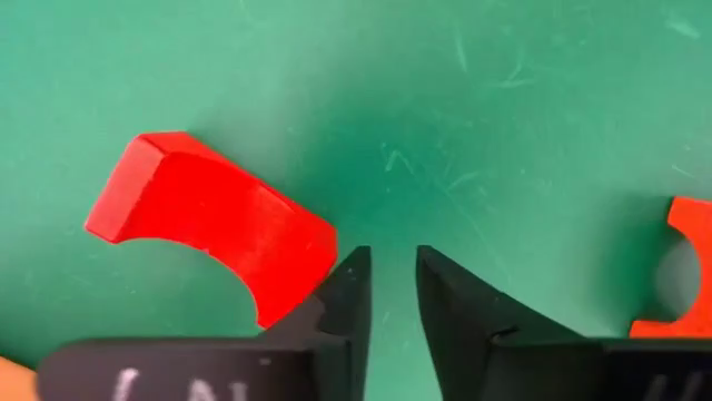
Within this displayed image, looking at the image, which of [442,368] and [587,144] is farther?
[587,144]

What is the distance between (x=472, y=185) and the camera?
123 millimetres

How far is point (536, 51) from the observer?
0.115 meters

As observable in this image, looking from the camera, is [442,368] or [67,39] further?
[67,39]

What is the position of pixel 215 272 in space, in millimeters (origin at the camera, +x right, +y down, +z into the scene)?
(-48, 23, 119)

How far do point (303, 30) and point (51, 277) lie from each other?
113 mm

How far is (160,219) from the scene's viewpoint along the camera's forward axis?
9.7 centimetres

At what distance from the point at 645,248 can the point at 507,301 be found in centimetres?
10.1

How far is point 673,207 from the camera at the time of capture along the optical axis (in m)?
0.130

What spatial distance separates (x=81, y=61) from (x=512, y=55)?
0.431 feet

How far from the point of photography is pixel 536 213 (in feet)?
0.417

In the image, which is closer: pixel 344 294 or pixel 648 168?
pixel 344 294

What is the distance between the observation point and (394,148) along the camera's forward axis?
118 mm

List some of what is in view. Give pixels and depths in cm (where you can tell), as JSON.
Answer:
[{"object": "orange-red arch block", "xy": [702, 228]}, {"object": "red curved block", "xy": [211, 217], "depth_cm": 10.5}]

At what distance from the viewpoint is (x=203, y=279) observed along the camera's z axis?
0.119 m

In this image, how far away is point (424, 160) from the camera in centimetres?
11.9

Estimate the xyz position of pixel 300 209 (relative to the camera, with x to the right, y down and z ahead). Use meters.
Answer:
(-0.018, 0.002, 0.115)

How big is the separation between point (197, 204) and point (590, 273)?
0.138m
